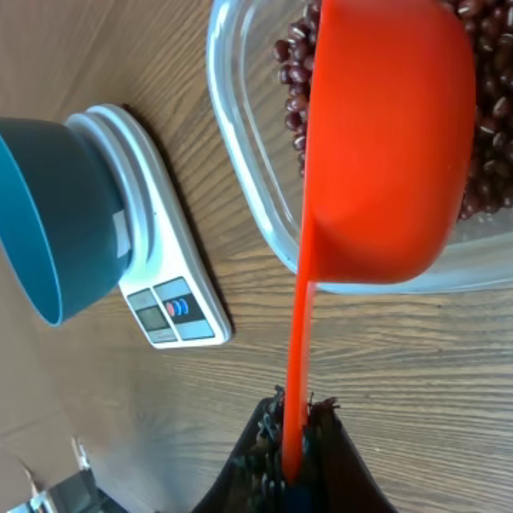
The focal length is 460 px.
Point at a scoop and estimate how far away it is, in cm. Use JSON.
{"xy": [391, 116], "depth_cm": 9.1}
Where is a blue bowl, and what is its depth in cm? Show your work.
Pixel: (46, 180)
Opposite edges: (21, 119), (94, 301)
Apparent size = sqrt((94 - 21)^2 + (301 - 119)^2) = 196 px
Physical size ≈ 13.9 cm
Depth = focal length * physical size / apparent size = 460 * 13.9 / 196 = 32.6 cm
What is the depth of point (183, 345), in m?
0.418
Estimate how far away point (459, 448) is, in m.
0.239
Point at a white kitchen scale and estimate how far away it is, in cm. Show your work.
Pixel: (166, 285)
Opposite edges: (92, 108), (191, 345)
Apparent size = sqrt((191 - 92)^2 + (345 - 108)^2) = 257 px
Physical size ≈ 21.1 cm
Depth = focal length * physical size / apparent size = 460 * 21.1 / 257 = 37.8 cm
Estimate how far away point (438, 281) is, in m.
0.129
